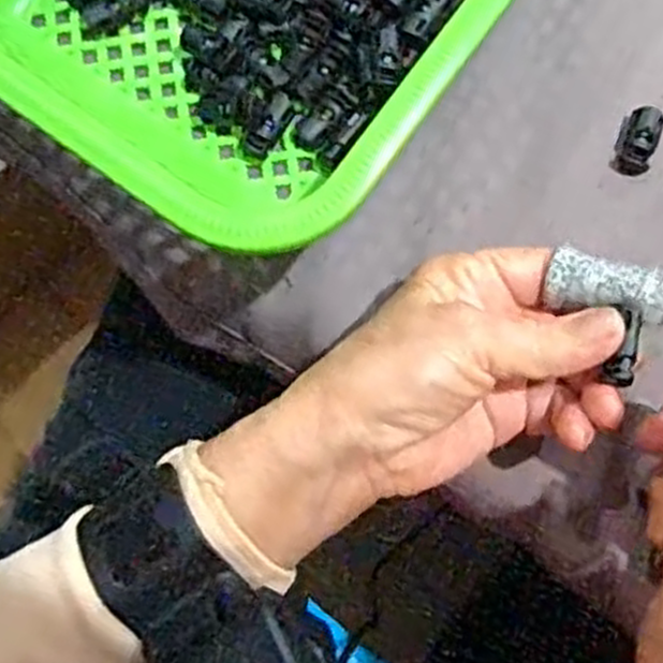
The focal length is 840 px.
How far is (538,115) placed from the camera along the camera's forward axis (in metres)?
0.345

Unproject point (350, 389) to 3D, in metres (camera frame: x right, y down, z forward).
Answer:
(0.007, 0.018, 0.276)

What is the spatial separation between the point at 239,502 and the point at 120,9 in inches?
8.65

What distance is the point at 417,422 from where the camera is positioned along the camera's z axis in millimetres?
280

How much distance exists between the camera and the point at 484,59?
1.141 ft

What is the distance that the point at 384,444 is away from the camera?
28.0cm

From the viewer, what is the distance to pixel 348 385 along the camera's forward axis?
277mm

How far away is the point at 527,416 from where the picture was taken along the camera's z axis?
312 millimetres

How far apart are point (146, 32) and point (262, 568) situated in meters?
0.228

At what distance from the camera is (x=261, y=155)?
0.348 m

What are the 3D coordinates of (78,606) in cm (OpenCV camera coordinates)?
(-7.6, 8.2, 27.5)

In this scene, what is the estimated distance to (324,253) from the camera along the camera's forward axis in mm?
335

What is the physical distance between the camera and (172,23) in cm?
36.2

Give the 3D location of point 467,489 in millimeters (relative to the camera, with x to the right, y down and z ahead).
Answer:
(53, 60, 333)
